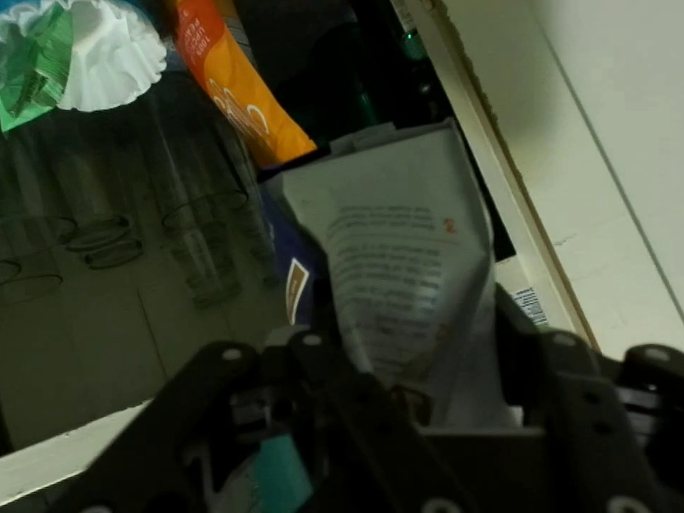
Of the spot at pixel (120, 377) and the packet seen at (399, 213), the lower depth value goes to the packet seen at (399, 213).
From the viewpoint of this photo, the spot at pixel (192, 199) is 468 mm away.
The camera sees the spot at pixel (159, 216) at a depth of 476 mm.
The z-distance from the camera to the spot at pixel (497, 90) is 313 mm.
